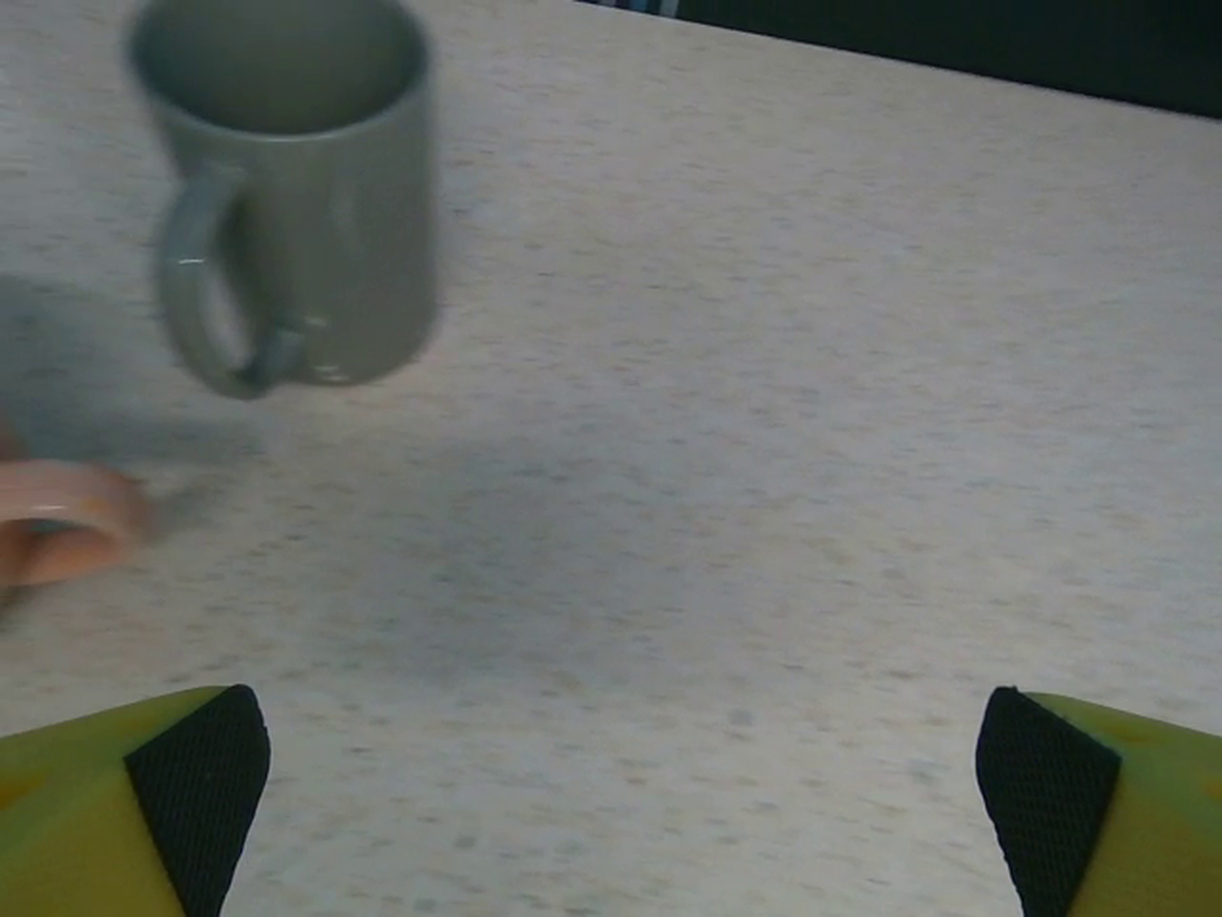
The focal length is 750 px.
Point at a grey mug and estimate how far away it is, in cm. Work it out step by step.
Location: (296, 191)
Endpoints: (173, 200), (435, 188)
Size in the image = √((435 − 173)² + (200 − 188)²) = 262 px
Actual size ≈ 7.5 cm
Depth = focal length × actual size ÷ size in the image = 750 × 7.5 ÷ 262 = 21.5 cm
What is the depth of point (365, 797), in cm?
21.7
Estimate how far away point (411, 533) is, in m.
0.260
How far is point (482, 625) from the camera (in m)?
0.248
